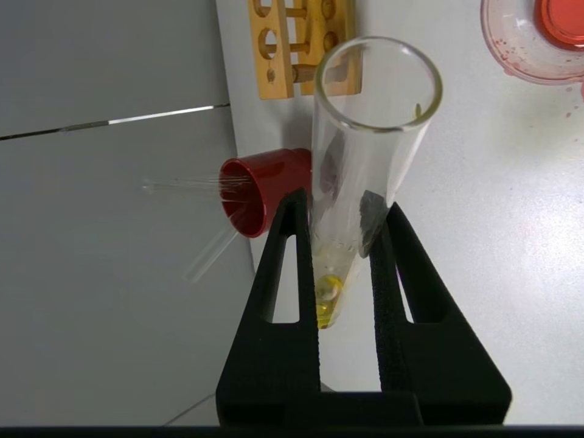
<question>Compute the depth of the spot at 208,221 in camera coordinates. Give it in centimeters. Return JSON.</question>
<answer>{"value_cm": 54}</answer>
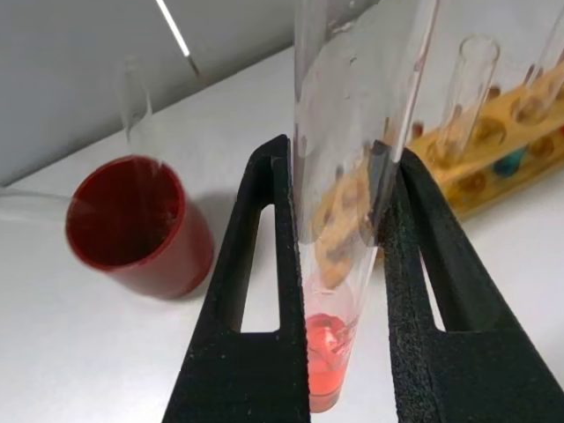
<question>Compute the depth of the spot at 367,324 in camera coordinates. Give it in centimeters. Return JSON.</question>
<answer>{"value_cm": 40}</answer>
